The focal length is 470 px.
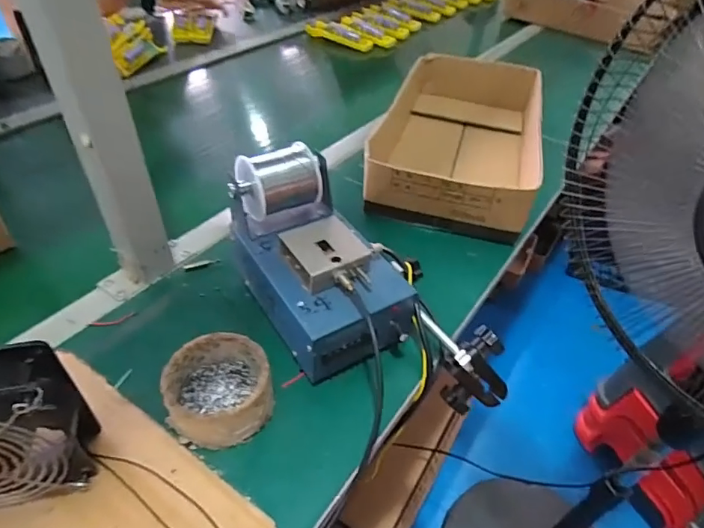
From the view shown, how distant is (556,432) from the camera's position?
4.070 feet

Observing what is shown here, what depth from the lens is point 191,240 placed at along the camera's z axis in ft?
1.884

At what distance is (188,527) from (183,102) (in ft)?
3.692

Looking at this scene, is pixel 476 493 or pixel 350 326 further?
pixel 476 493

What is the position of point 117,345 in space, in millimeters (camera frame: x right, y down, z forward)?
(-222, 77, 454)

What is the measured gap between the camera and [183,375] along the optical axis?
0.403 metres

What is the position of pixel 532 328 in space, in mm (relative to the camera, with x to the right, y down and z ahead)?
(533, 191, 1387)

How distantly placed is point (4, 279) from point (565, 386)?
1282mm

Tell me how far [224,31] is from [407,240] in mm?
791

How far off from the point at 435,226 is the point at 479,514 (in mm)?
727

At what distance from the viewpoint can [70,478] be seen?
1.133ft

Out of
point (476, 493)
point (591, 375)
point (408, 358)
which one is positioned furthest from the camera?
point (591, 375)

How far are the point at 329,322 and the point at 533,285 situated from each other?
1192mm

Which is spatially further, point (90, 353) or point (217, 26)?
point (217, 26)

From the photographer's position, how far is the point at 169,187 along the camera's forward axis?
49.82 inches

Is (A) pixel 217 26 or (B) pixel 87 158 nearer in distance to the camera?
(B) pixel 87 158

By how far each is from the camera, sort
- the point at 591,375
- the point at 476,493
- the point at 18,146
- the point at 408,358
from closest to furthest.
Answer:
the point at 408,358, the point at 18,146, the point at 476,493, the point at 591,375

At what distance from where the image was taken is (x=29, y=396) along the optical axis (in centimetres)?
28.3

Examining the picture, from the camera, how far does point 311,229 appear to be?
1.532 feet

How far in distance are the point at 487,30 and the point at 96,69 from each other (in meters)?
1.972

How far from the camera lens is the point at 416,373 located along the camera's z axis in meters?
0.465

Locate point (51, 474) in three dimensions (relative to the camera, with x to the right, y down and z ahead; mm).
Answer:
(-207, 146, 332)

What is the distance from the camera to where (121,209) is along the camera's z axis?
454mm
